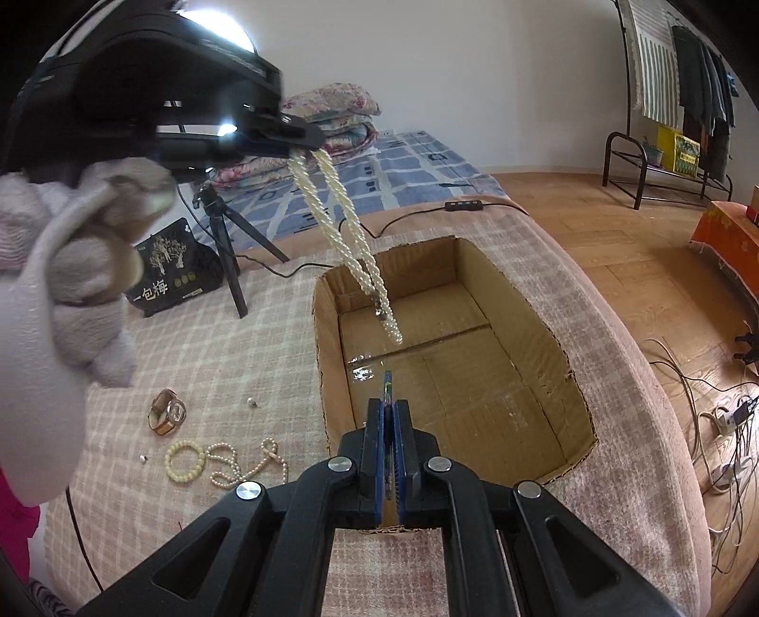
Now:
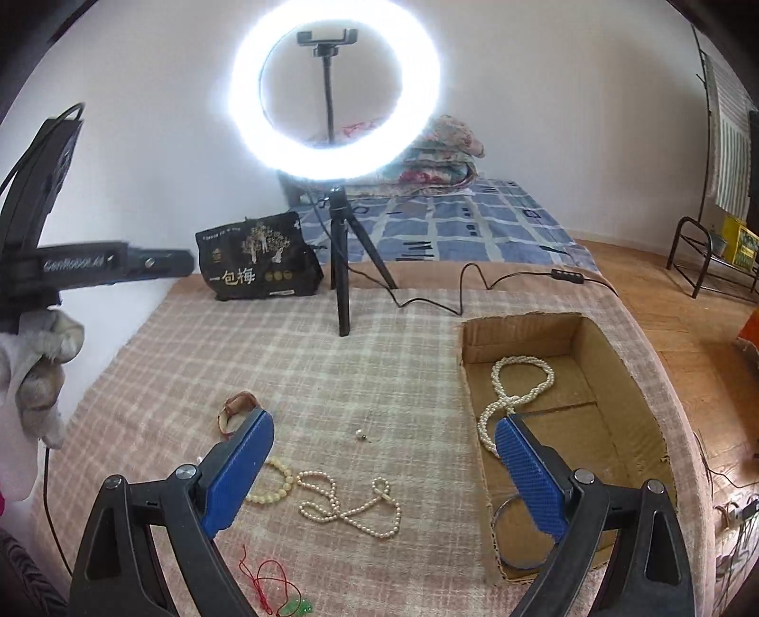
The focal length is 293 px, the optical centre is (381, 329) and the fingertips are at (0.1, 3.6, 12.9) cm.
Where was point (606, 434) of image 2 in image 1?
[504, 356]
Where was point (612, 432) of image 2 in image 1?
[510, 354]
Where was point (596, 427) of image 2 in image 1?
[491, 350]
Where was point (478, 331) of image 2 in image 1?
[343, 279]
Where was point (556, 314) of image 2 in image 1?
[424, 242]
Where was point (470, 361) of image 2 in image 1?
[346, 310]
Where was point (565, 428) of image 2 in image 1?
[451, 357]
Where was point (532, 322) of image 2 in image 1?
[399, 257]
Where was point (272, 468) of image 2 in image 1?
[190, 449]
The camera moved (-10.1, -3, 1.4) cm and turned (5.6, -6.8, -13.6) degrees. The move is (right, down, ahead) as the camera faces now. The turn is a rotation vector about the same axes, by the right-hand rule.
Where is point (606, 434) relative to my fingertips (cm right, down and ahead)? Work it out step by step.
In image 1: (504, 356)
Lens distortion: too large to triangulate
Depth by eye ~ 22.3 cm
Right of the camera ~ 23.4 cm
Down from the camera ~ 10.9 cm
From the fingertips = (right, down, depth) - fingertips = (23.4, 10.9, 22.3) - (0.1, 3.6, 12.9) = (23.3, 7.3, 9.4) cm
Between the fingers? no
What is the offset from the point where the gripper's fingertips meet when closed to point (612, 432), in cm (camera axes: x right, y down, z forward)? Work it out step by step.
In image 1: (510, 354)
Lens distortion: too large to triangulate
Depth by eye ~ 21.8 cm
Right of the camera ~ 23.9 cm
Down from the camera ~ 10.6 cm
From the fingertips = (right, down, depth) - fingertips = (23.9, 10.6, 21.8) - (0.1, 3.6, 12.9) = (23.8, 7.0, 8.9) cm
Between the fingers? no
